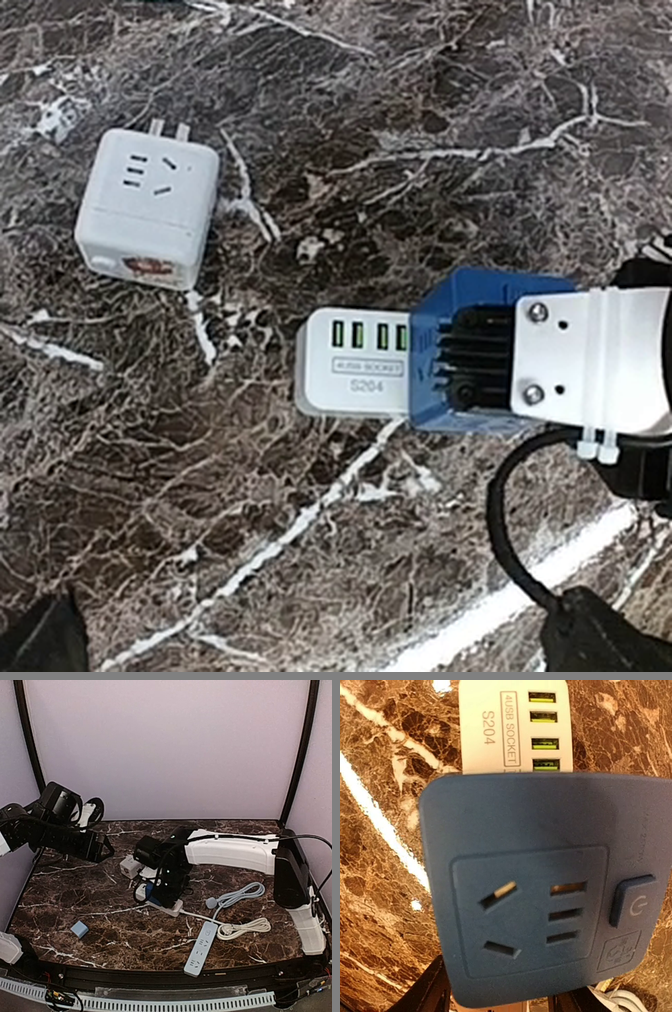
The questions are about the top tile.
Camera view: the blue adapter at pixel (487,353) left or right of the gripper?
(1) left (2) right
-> (2)
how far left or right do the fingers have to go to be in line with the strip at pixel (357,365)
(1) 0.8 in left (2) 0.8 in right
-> (2)
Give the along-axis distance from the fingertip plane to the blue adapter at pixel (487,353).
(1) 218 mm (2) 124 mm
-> (2)
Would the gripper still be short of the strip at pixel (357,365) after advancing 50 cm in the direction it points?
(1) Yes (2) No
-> (2)
